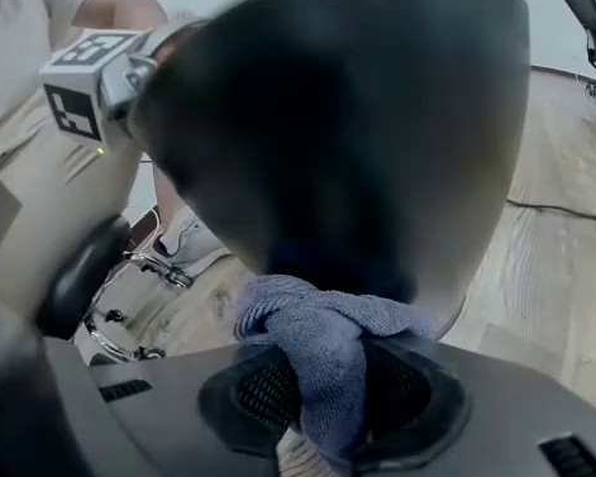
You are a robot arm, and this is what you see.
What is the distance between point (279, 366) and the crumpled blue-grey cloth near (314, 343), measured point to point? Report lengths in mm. 18 mm.
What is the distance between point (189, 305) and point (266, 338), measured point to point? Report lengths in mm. 385 mm.
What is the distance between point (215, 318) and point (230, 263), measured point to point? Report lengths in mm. 125 mm.
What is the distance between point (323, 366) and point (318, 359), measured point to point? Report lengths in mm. 4 mm.
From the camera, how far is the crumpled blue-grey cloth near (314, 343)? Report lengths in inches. 3.0 in.
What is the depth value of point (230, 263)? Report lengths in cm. 41.8 cm.
